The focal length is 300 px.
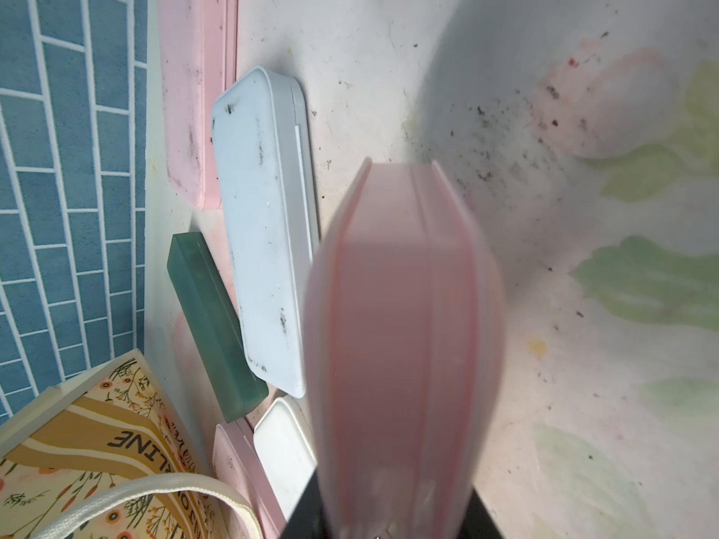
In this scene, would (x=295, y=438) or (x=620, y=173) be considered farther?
(x=295, y=438)

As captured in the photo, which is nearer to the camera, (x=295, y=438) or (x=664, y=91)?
(x=664, y=91)

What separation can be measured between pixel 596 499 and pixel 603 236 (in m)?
0.10

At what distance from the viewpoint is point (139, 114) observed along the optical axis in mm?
468

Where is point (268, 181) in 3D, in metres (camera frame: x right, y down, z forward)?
(-0.056, -0.051, 0.196)

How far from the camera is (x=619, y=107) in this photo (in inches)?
3.78

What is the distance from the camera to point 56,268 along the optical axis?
544 mm

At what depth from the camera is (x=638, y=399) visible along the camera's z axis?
3.99 inches

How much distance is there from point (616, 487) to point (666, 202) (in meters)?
0.10

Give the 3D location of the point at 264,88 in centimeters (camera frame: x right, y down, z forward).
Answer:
(-5.6, -10.1, 18.9)

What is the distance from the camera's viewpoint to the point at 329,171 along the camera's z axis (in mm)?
200

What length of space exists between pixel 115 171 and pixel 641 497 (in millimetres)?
668

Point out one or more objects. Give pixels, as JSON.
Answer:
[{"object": "pink pencil case", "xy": [404, 326]}]

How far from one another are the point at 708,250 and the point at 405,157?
0.12 metres

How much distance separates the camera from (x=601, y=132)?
0.329 ft

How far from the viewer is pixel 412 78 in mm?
149

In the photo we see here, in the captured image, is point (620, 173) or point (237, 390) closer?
point (620, 173)

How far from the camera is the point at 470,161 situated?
5.28 inches
